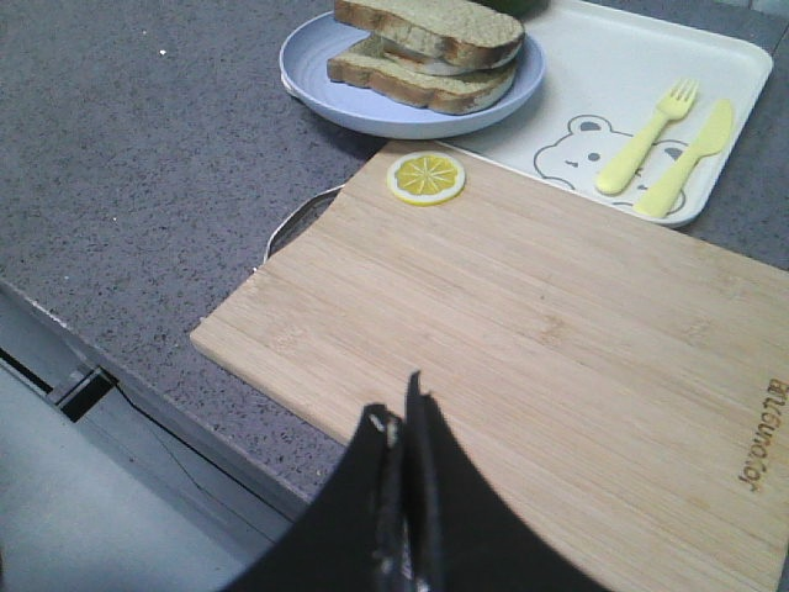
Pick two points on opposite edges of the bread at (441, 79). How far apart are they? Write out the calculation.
Actual size: about 15.4 cm
Edge pixels: (329, 59), (505, 91)
Size in pixels = sqrt((505 - 329)^2 + (91 - 59)^2) = 179 px
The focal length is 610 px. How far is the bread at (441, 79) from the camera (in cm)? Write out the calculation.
Depth = focal length * actual size / size in pixels = 610 * 15.4 / 179 = 52.5 cm
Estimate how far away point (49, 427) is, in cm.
127.3
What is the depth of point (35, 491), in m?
1.190
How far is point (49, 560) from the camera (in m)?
1.109
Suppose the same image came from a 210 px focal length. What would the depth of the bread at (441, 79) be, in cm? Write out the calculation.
Depth = focal length * actual size / size in pixels = 210 * 15.4 / 179 = 18.1 cm
